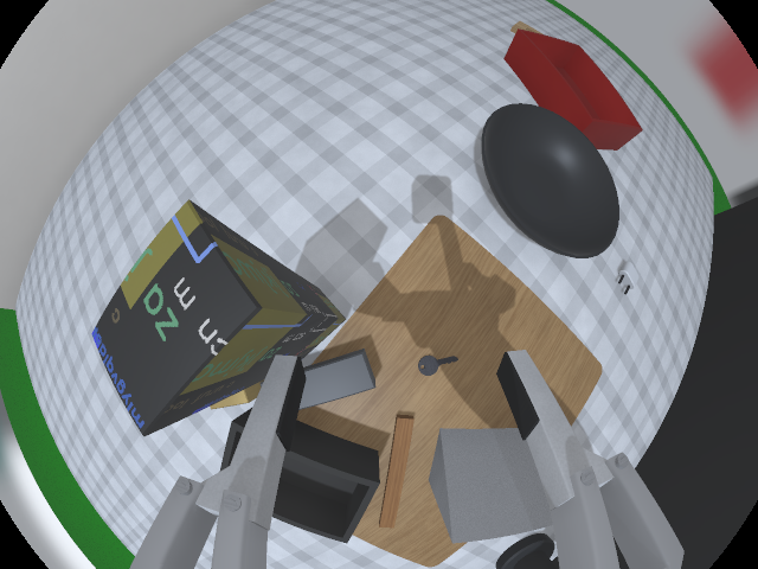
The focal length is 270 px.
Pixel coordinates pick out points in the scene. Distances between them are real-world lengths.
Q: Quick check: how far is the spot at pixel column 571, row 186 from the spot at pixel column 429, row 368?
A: ~29 cm.
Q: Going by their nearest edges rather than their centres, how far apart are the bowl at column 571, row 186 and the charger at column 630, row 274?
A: ~8 cm.
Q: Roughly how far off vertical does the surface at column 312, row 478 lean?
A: ~90 degrees.
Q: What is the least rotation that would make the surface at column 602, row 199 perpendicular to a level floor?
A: ~33 degrees.
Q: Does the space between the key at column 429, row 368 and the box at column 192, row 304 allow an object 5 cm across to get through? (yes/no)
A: Yes.
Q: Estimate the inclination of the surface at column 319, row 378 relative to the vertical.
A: ~90 degrees.
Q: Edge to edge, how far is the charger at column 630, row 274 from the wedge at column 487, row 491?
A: ~21 cm.
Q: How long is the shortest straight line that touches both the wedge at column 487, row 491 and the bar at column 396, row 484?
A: ~3 cm.
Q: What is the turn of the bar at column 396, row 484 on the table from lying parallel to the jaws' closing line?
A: ~83 degrees.
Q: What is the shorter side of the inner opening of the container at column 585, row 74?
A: ~15 cm.
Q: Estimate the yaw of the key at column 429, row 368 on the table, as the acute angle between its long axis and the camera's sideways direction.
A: ~27 degrees.
